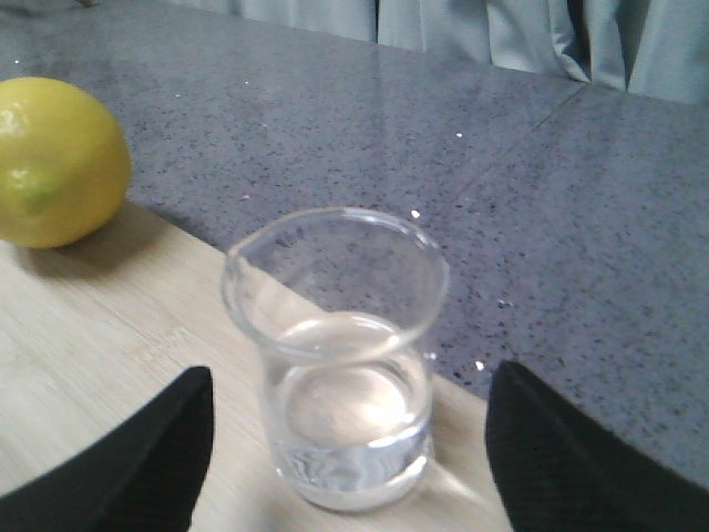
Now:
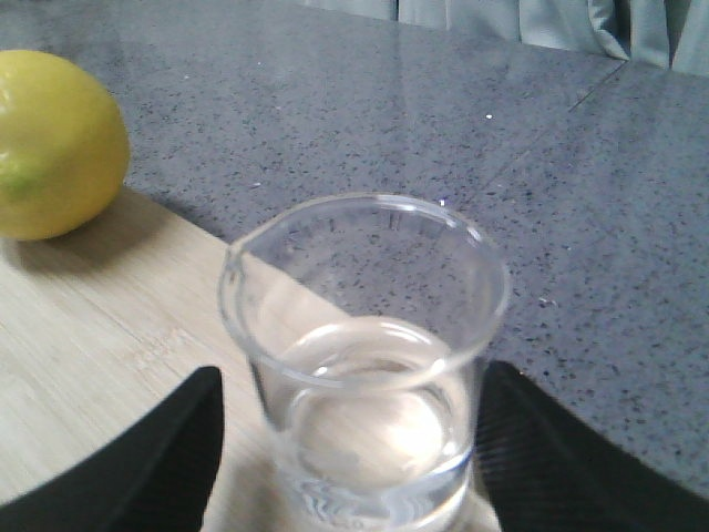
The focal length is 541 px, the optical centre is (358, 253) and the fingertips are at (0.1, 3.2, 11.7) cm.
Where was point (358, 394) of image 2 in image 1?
[335, 367]
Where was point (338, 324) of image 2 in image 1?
[319, 319]
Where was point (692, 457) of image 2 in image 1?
[623, 435]
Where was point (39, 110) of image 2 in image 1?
[54, 133]
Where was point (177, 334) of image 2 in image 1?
[178, 331]
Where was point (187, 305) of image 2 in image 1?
[186, 306]
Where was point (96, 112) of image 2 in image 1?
[104, 133]
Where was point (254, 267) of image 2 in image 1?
[248, 269]
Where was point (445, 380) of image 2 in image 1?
[407, 362]
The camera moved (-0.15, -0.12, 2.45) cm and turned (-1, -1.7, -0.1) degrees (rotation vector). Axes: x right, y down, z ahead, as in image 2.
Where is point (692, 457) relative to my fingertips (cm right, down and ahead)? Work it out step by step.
In image 1: (623, 435)
Lens distortion: small
Corrected for the turn = (623, 435) rotated by (1, 1.7, 0.1) degrees = (641, 428)
Disparity in x = 641 - 692 = -51 px
Pixels from centre = 641 - 358 = 283 px
Depth = (focal length × move right - pixels from centre × move ahead) / disparity = (541 × (-0.15) - 283 × 2.45) / (-51) = (-81.15 - 693.35) / (-51) = -774.5 / (-51) = 15.2 cm
Right of the camera = (x - centre x) × depth / focal length = (692 - 358) × 15.2 / 541 = 9.4 cm
Down from the camera = (y - centre y) × depth / focal length = (457 - 253) × 15.2 / 541 = 5.7 cm
From the fingertips = (right, down, depth) - fingertips = (9.4, 5.7, 15.2) - (0.1, 3.2, 11.7) = (9.3, 2.5, 3.5) cm
Between the fingers? no
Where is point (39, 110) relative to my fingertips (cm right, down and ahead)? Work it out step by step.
In image 1: (54, 133)
Lens distortion: small
Corrected for the turn = (54, 133) rotated by (1, 1.7, 0.1) degrees = (74, 125)
Disparity in x = 74 - 39 = 35 px
Pixels from centre = 74 - 358 = -284 px
Depth = (focal length × move right - pixels from centre × move ahead) / disparity = (541 × (-0.15) - (-284) × 2.45) / 35 = (-81.15 - (-695.8)) / 35 = 614.65 / 35 = 17.6 cm
Right of the camera = (x - centre x) × depth / focal length = (39 - 358) × 17.6 / 541 = -10.4 cm
Down from the camera = (y - centre y) × depth / focal length = (110 - 253) × 17.6 / 541 = -4.7 cm
From the fingertips = (right, down, depth) - fingertips = (-10.4, -4.7, 17.6) - (0.1, 3.2, 11.7) = (-10.5, -7.9, 5.9) cm
Between the fingers? no
